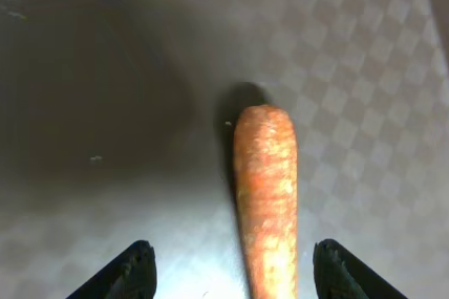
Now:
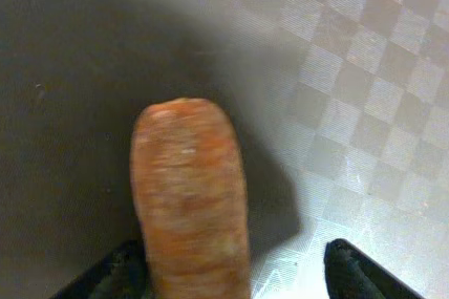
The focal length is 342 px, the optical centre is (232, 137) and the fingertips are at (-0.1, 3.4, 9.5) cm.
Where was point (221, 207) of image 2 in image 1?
[287, 163]
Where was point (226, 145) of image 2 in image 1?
[290, 130]
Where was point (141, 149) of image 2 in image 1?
[246, 128]
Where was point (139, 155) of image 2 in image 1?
[244, 132]
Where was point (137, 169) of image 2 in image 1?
[242, 139]
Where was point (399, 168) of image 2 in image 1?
[380, 166]
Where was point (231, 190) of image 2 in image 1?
[291, 155]
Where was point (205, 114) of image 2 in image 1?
[280, 113]
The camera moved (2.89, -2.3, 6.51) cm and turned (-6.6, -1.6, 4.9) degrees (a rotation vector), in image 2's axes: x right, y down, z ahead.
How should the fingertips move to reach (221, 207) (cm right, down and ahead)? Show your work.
In image 1: (287, 163)
Lens distortion: small
Corrected for the turn = (287, 163) rotated by (6.6, 1.6, -4.9) degrees = (297, 118)
Parallax in y = 118 - 207 = -89 px
Pixels from centre = 118 - 137 = -19 px
Depth = (focal length * move down - pixels from centre * move ahead) / parallax = (342 * (-2.3) - (-19) * 6.51) / (-89) = (-786.6 - (-123.69)) / (-89) = -662.91 / (-89) = 7.4 cm
Right of the camera = (x - centre x) * depth / focal length = (221 - 232) * 7.4 / 342 = -0.2 cm
Down from the camera = (y - centre y) * depth / focal length = (207 - 137) * 7.4 / 342 = 1.5 cm
Offset = (right, down, depth) - fingertips = (-0.2, 1.5, 7.4) - (-0.1, 3.4, 9.5) = (-0.1, -1.9, -2.1) cm
Between the fingers? no
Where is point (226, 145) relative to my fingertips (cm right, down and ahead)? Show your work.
In image 1: (290, 130)
Lens distortion: small
Corrected for the turn = (290, 130) rotated by (6.6, 1.6, -4.9) degrees = (298, 85)
Parallax in x = 298 - 226 = 72 px
Pixels from centre = 298 - 232 = 66 px
Depth = (focal length * move right - pixels from centre * move ahead) / parallax = (342 * 2.89 - 66 * 6.51) / 72 = (988.38 - 429.66) / 72 = 558.72 / 72 = 7.8 cm
Right of the camera = (x - centre x) * depth / focal length = (226 - 232) * 7.8 / 342 = -0.1 cm
Down from the camera = (y - centre y) * depth / focal length = (145 - 137) * 7.8 / 342 = 0.2 cm
Offset = (right, down, depth) - fingertips = (-0.1, 0.2, 7.8) - (-0.1, 3.4, 9.5) = (0.0, -3.2, -1.7) cm
Between the fingers? no
